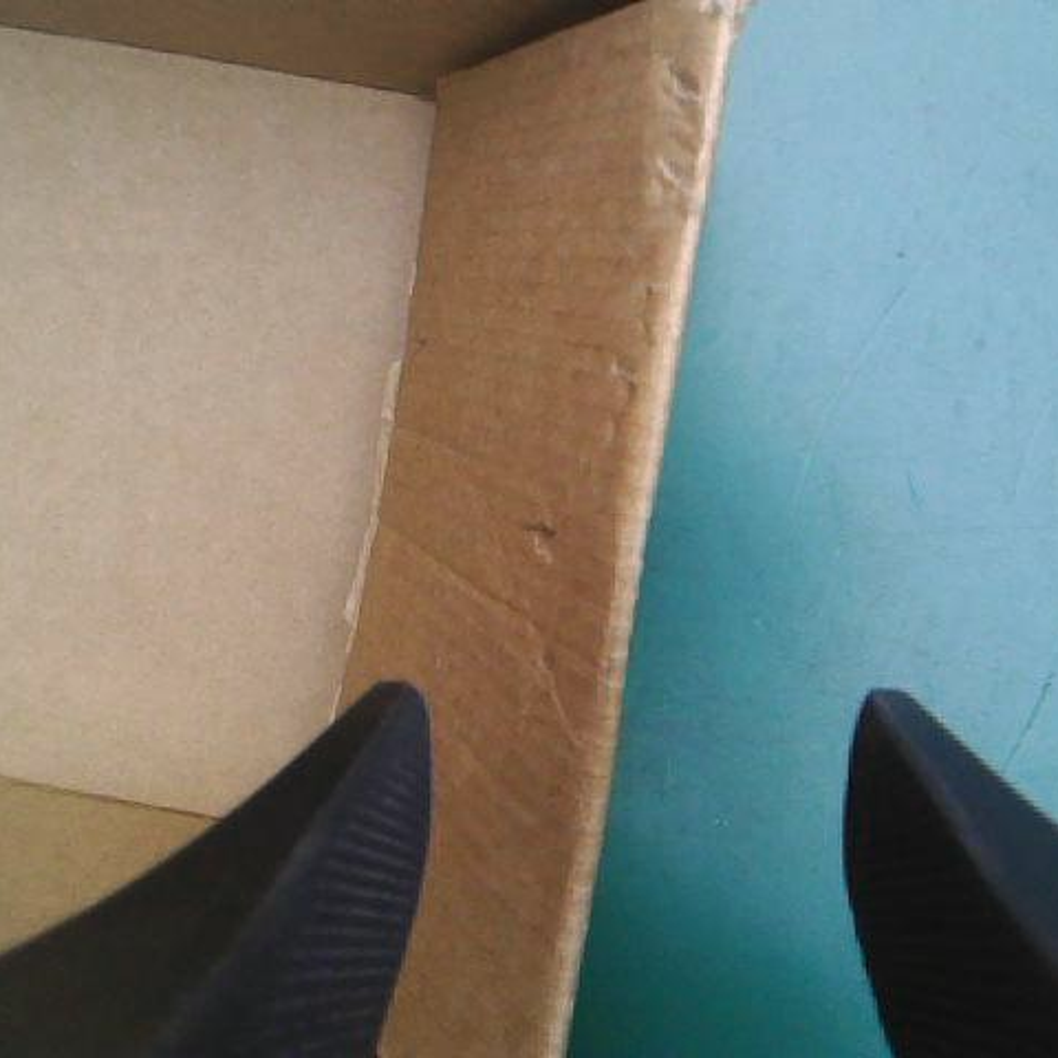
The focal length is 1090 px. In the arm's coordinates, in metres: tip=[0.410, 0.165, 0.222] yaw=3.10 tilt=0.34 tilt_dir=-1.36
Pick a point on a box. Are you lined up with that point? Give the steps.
Box: at (219, 512)
Going straight down, the gripper lands at: (679, 601)
Offset right in the image ≈ -0.106 m
Offset up in the image ≈ 0.019 m
Image right, in the arm's axes = (cos(yaw), sin(yaw)) = (cos(3.10), sin(3.10)) = (-0.999, 0.042)
Image up, in the arm's axes = (-sin(yaw), cos(yaw)) = (-0.042, -0.999)
Move = offset right · image right + offset up · image up = -0.106 · (-0.999, 0.042) + 0.019 · (-0.042, -0.999) = (0.105, -0.023) m
Goal = tip + move = (0.410, 0.165) + (0.105, -0.023) = (0.515, 0.142) m
Distance to move = √(0.105² + (-0.023)²) = 0.107 m
Lined up (within 0.02 m)? 0.107 ≥ 0.02, so no
